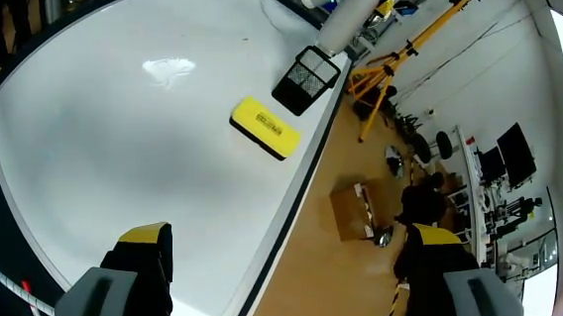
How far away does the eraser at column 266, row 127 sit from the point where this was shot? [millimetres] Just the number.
315

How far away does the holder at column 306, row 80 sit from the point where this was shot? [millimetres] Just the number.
342

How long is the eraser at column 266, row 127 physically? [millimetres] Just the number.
112

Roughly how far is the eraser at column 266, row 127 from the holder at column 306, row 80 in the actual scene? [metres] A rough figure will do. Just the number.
0.11

